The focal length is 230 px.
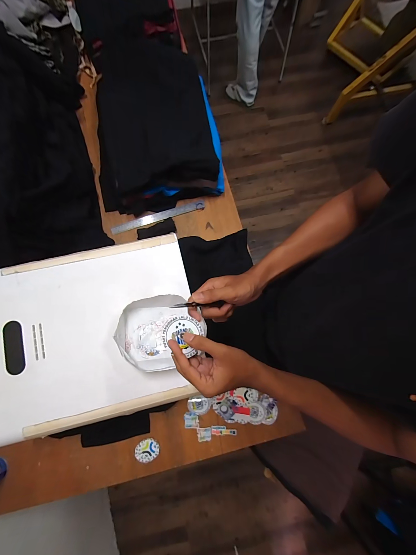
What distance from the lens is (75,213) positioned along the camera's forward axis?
26.18 inches

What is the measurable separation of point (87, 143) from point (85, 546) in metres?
1.962

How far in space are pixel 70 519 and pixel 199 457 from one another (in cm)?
124.7

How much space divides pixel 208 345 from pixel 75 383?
1.202 ft

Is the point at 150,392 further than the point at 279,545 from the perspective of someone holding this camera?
No

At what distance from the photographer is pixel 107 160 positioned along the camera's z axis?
2.562 ft

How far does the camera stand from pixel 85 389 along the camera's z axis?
1.539ft

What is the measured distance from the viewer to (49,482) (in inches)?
21.39

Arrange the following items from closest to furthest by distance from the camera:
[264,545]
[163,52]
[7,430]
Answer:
[7,430] < [163,52] < [264,545]

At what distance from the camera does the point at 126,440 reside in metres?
0.583

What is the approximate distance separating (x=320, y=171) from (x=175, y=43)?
134.8 cm

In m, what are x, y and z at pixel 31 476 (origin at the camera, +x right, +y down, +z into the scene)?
(-0.510, 0.578, 0.552)

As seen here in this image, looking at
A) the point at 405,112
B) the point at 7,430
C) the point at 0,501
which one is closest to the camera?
the point at 405,112

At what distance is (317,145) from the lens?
1.942 m

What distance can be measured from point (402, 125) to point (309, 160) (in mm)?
1817

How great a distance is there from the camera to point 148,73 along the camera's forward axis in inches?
37.33

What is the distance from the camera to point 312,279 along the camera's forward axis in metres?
0.408

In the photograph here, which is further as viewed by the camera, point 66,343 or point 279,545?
point 279,545

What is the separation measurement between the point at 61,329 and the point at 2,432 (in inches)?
9.61

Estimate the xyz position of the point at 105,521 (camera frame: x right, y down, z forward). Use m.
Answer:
(-0.636, 1.507, 1.167)

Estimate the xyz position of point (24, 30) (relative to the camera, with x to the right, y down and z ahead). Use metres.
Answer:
(-0.583, -0.752, 0.787)

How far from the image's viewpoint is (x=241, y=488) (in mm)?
1213

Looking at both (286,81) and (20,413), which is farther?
(286,81)
